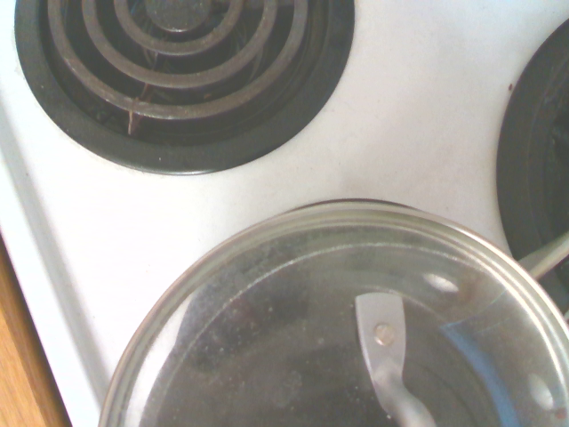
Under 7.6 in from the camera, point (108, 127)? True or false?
false
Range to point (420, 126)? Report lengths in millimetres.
293 mm
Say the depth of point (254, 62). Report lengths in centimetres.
28.6 cm
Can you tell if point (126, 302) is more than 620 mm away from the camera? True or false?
false
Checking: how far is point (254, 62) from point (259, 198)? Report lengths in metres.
0.072 m
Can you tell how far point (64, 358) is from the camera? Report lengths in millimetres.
265 mm
